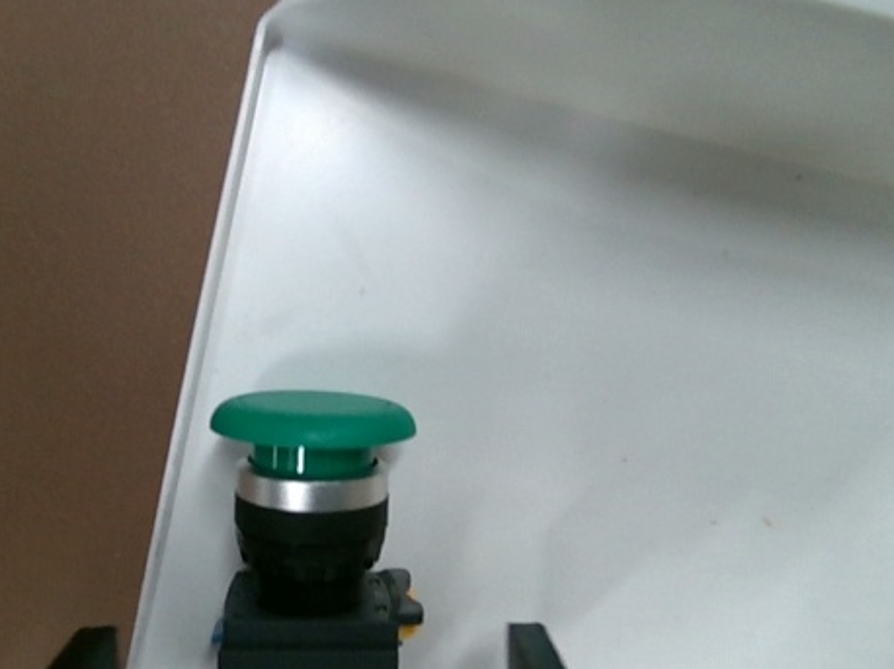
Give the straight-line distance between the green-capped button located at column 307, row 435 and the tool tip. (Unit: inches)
2.4 inches
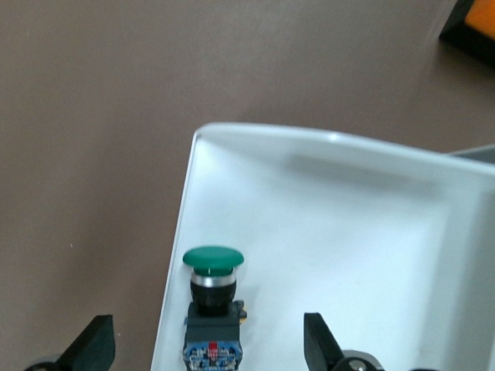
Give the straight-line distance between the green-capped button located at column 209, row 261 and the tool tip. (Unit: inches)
1.4 inches
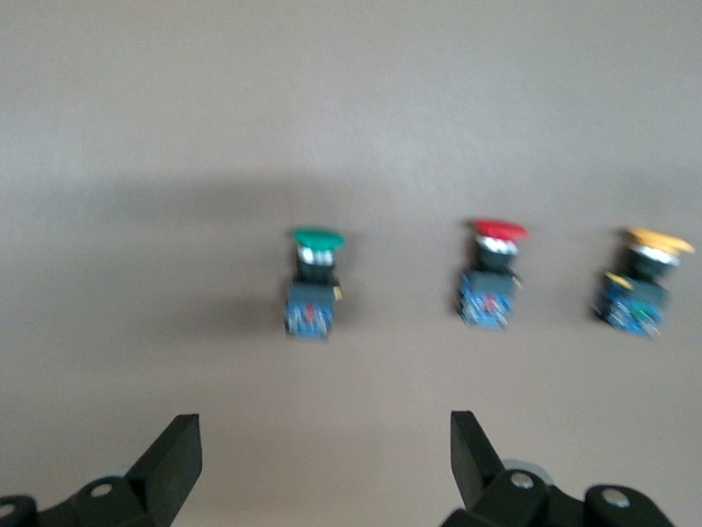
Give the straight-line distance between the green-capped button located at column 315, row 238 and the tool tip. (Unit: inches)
6.4 inches
